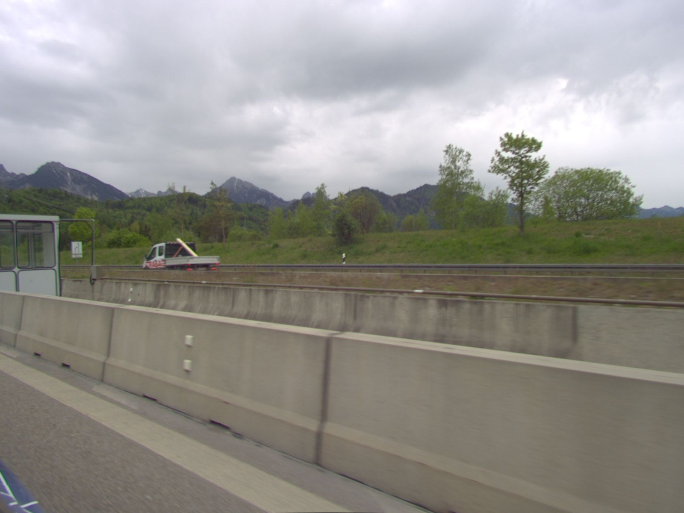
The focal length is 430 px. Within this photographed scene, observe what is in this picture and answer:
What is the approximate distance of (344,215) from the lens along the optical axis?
34641 mm

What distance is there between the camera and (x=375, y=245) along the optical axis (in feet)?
112

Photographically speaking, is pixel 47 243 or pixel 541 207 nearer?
pixel 47 243

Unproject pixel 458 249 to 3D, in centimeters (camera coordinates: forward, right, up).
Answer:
(2821, 761, 42)

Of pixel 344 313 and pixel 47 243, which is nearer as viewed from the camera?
pixel 344 313

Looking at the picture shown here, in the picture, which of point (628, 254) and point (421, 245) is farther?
point (421, 245)

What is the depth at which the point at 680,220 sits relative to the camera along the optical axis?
25.6 meters

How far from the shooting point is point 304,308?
27.6ft

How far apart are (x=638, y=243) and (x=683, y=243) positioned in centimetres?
186

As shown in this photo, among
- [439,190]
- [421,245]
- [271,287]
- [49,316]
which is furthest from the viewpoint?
[439,190]

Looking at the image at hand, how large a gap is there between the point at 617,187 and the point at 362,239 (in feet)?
66.5

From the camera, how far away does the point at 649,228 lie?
25.2m

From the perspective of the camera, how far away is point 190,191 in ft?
166

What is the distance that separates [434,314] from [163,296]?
8006mm

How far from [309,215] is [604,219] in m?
26.6

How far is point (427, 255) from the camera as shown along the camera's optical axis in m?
29.0

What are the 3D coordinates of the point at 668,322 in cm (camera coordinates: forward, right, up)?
(493, 371, -74)

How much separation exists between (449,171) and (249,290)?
110ft

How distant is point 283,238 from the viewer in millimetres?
47129

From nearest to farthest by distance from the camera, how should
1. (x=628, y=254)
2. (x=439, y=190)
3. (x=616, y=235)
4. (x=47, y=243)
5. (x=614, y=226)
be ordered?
(x=47, y=243) < (x=628, y=254) < (x=616, y=235) < (x=614, y=226) < (x=439, y=190)

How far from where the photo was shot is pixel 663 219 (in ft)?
86.1

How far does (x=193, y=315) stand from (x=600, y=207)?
3254 cm

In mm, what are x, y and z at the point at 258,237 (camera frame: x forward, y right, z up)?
(51000, -9994, 2187)
